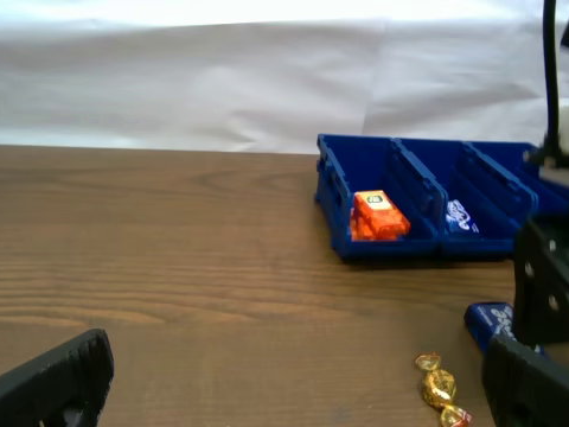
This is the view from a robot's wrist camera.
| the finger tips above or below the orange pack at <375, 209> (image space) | below |
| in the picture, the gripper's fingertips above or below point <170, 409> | above |
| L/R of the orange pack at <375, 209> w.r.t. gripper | right |
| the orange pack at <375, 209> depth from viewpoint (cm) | 40.3 |
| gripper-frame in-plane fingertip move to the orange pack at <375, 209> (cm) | right by 7.1, down by 10.1 |
